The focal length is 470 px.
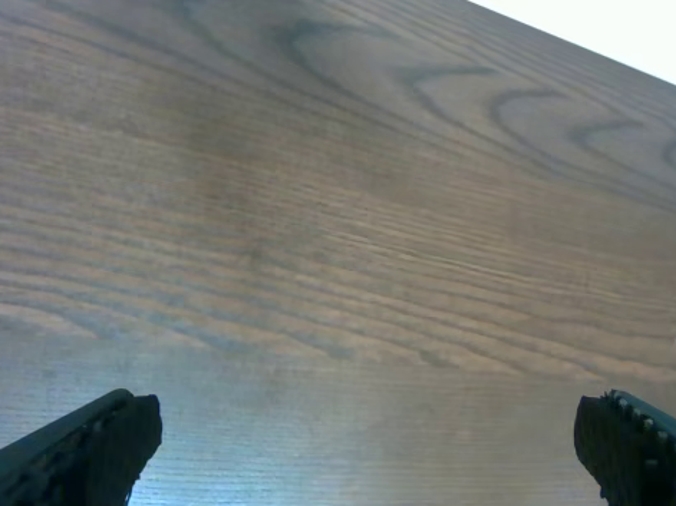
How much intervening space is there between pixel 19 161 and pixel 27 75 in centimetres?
6.0

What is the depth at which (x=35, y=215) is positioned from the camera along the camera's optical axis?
31.7 cm

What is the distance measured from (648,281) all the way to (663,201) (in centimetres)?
9.8

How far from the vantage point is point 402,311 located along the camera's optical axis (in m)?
0.386

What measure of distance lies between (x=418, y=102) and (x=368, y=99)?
0.049 meters

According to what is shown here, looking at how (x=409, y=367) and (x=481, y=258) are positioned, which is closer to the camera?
(x=409, y=367)

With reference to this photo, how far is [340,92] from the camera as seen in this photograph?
393 mm

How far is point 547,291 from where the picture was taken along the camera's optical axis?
0.433 m

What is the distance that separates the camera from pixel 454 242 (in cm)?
40.8

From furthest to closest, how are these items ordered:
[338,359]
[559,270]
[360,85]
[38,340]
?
[559,270] → [360,85] → [338,359] → [38,340]

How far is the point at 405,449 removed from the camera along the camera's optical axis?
372 mm

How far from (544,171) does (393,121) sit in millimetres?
166

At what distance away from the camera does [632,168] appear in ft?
1.598

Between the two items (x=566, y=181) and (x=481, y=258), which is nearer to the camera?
(x=481, y=258)

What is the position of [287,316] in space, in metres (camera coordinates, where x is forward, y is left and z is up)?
(0.357, 0.037, -0.048)

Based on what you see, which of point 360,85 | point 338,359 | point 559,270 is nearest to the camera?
point 338,359

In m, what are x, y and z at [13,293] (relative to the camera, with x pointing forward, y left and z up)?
(0.308, 0.205, -0.025)

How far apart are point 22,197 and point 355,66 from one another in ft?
0.872

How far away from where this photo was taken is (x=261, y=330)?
351 mm

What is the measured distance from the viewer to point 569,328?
43.6 cm

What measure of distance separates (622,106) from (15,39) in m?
0.557

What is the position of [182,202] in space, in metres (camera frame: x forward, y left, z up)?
(0.345, 0.111, 0.036)
